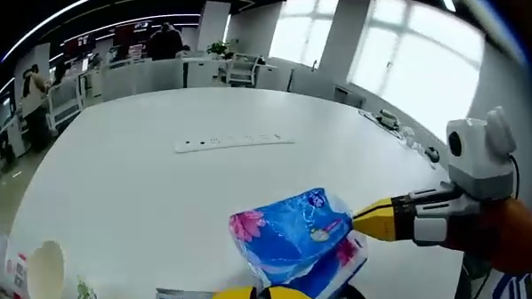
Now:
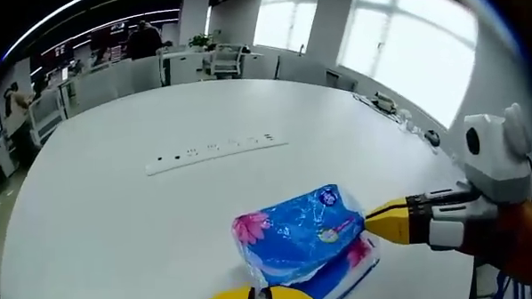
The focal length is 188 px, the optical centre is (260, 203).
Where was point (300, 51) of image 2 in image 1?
[313, 66]
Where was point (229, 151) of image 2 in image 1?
[245, 143]
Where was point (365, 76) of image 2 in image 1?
[373, 94]
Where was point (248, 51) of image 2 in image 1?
[263, 62]
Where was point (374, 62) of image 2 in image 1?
[383, 81]
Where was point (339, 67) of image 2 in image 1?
[349, 84]
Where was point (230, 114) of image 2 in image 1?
[247, 116]
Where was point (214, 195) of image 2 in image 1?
[233, 171]
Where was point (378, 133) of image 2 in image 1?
[376, 144]
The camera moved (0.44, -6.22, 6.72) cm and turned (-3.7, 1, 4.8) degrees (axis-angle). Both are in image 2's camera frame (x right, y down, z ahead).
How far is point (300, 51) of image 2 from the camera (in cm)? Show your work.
In image 1: (313, 66)
Lens distortion: too large to triangulate
Depth ≈ 224.5 cm
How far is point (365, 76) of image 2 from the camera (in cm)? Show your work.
In image 1: (373, 94)
Lens distortion: too large to triangulate
Depth ≈ 170.6 cm
